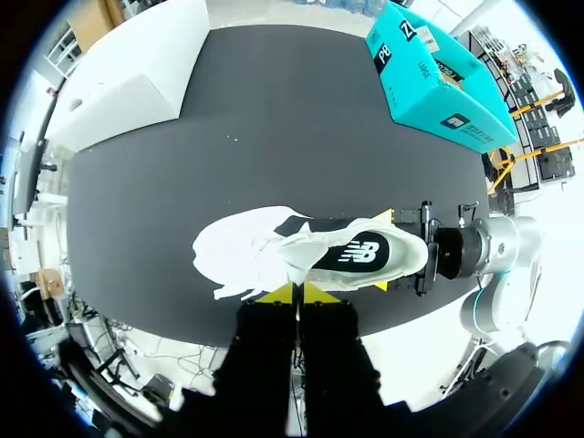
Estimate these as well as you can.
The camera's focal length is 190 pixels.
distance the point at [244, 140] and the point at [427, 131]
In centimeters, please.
Approx. 38.4 cm
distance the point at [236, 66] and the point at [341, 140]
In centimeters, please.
Approx. 25.8 cm
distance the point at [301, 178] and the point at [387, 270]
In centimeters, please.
Approx. 18.3 cm
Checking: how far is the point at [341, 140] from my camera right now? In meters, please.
Approx. 0.299 m
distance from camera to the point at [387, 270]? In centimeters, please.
Approx. 23.5 cm
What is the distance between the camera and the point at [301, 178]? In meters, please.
Approx. 0.287 m
